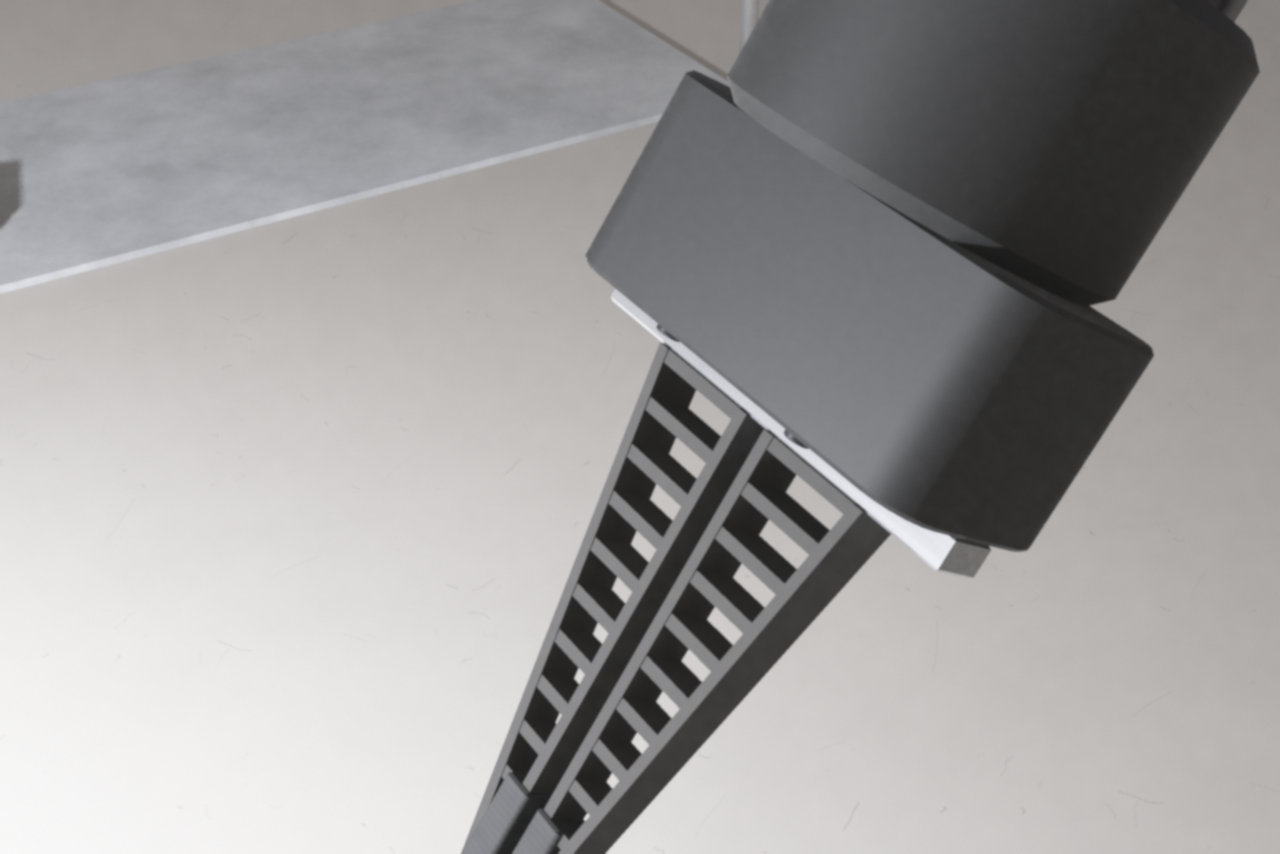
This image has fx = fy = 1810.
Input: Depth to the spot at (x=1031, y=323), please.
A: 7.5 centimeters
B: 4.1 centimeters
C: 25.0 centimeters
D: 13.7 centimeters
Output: C
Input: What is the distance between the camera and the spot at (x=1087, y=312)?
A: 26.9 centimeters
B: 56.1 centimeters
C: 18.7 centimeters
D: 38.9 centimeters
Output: A
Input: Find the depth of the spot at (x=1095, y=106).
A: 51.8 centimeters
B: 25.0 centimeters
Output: B
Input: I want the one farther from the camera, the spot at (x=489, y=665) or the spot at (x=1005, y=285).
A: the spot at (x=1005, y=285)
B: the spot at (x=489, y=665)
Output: B
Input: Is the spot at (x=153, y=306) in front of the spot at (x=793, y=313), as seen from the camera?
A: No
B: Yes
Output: A
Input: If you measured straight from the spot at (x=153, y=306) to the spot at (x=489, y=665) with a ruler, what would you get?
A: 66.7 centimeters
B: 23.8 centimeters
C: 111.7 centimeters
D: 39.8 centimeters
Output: D
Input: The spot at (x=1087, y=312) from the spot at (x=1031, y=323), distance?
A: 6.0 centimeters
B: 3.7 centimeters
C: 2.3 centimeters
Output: C
